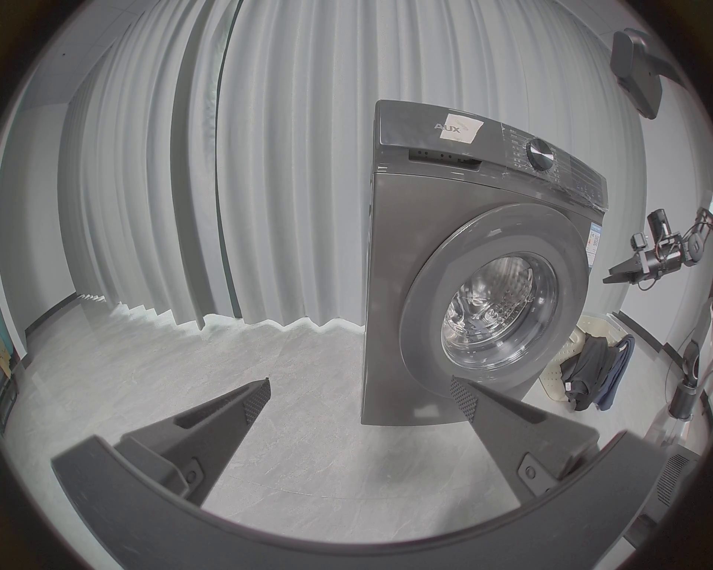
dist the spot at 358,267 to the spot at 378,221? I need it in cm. 61.8 centimetres.
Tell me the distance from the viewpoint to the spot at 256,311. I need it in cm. 104.2 centimetres.
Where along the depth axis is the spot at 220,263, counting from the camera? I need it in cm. 91.1 centimetres.
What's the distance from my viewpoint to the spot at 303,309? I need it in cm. 109.5 centimetres.
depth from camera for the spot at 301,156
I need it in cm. 72.6 centimetres.
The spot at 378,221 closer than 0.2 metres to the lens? No.
